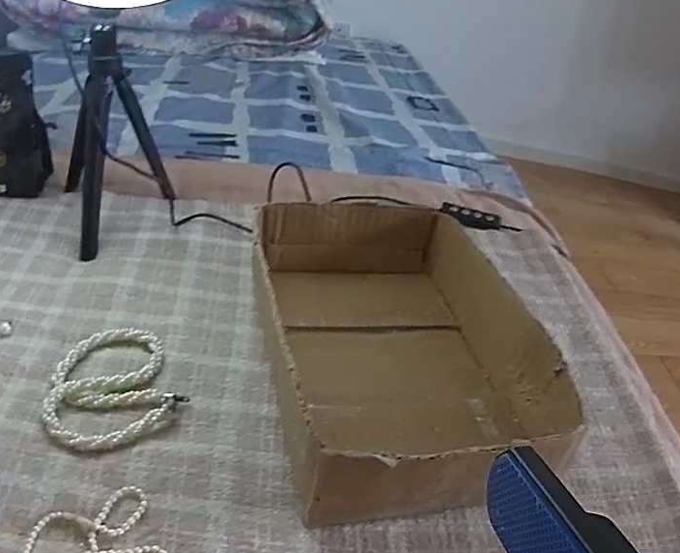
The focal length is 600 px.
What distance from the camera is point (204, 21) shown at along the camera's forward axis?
1.11m

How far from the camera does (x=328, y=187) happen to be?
650mm

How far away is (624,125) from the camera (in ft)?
5.96

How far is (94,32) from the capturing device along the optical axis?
0.44 m

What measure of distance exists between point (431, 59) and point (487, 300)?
4.656 ft

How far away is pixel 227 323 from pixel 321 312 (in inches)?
2.82

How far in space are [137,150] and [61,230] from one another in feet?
0.80

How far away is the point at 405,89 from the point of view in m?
1.16

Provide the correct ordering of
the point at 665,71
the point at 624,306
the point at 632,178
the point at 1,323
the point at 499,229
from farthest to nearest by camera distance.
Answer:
the point at 632,178
the point at 665,71
the point at 624,306
the point at 499,229
the point at 1,323

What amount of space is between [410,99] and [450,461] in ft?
3.09

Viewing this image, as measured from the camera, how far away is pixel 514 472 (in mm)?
101

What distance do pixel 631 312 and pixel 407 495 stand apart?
3.561ft

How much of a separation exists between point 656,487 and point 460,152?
2.042 feet

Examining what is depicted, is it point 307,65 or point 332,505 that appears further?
point 307,65

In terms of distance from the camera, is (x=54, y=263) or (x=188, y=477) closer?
(x=188, y=477)

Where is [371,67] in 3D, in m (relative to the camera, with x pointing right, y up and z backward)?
(0.082, 0.473, -1.300)

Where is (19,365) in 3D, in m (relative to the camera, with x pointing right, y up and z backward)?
(-0.209, -0.060, -0.349)

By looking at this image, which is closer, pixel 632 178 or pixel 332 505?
pixel 332 505

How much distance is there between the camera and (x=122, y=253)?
48.2 cm

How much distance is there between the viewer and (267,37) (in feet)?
3.78

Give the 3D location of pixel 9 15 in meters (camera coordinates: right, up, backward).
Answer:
(-0.660, 0.547, -1.003)

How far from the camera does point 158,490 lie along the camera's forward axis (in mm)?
295

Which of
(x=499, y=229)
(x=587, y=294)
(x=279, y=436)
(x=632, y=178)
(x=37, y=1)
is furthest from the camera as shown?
(x=632, y=178)
